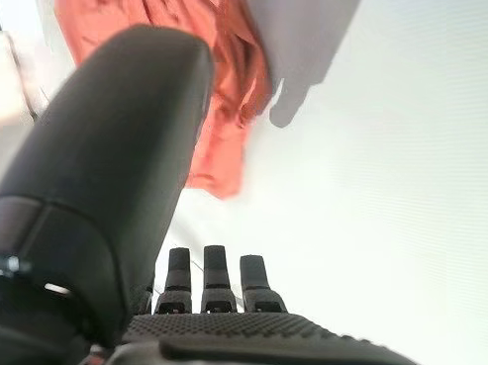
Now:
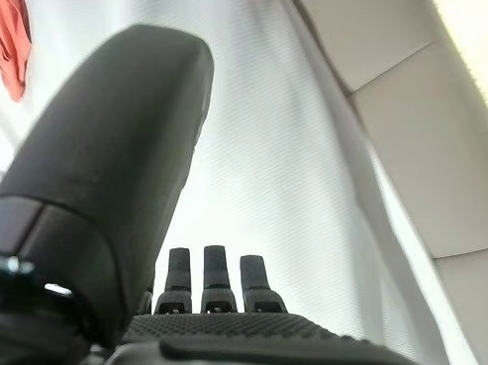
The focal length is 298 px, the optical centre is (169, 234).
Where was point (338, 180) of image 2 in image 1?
out of view
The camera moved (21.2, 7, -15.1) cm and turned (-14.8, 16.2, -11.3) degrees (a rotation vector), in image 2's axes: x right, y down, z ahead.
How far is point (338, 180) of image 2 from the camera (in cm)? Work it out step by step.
In image 1: out of view, so can't triangulate
Estimated depth ≈ 28.1 cm
